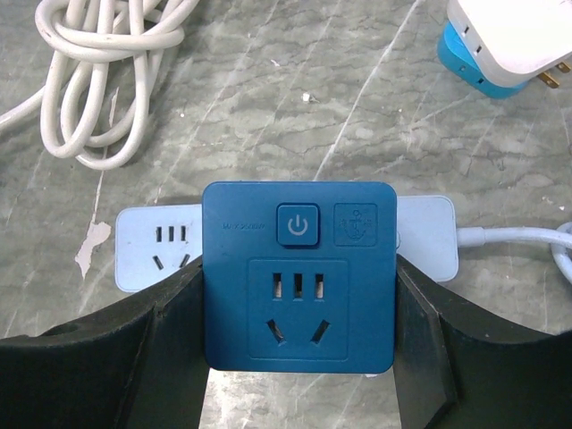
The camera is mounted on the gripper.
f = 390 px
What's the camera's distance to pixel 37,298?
23.8 centimeters
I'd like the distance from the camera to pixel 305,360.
11.4 centimeters
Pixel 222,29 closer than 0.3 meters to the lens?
Yes
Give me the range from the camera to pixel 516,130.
21.5 centimeters
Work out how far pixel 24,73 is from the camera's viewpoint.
25.4 centimeters
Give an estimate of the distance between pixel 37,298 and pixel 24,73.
13.9 centimeters
